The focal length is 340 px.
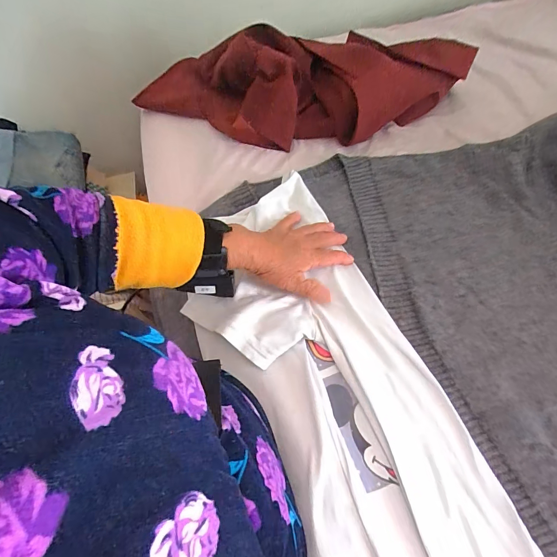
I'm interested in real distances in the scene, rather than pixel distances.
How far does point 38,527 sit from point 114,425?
4.7 cm

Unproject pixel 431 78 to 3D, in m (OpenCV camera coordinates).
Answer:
(0.240, -0.314, 0.536)

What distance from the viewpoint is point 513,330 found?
398mm

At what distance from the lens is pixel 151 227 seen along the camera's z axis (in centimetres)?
32.8

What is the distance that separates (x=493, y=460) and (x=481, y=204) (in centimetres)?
33.0

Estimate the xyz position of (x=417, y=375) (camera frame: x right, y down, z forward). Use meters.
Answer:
(0.152, 0.106, 0.374)

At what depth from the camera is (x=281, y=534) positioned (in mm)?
245

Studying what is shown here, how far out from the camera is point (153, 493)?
0.152 metres

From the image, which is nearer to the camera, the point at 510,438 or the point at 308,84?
the point at 510,438

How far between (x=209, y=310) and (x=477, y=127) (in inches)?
21.45

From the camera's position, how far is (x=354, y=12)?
0.862 metres

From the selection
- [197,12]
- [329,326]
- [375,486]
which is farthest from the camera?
[197,12]

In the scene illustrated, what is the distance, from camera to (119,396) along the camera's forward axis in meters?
0.175

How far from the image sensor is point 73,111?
796 millimetres

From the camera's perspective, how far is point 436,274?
44.0 cm

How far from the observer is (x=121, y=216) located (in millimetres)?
314

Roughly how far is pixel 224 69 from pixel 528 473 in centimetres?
67.9

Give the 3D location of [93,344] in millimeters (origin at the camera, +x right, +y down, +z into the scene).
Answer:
(-104, 37, 193)

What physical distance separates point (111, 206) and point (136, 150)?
2.047ft

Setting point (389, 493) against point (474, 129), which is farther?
point (474, 129)

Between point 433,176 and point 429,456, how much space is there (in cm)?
38.8

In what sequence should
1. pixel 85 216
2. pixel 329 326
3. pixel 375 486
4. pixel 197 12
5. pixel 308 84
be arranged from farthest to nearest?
pixel 308 84 → pixel 197 12 → pixel 329 326 → pixel 375 486 → pixel 85 216

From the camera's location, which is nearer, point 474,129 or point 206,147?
point 474,129
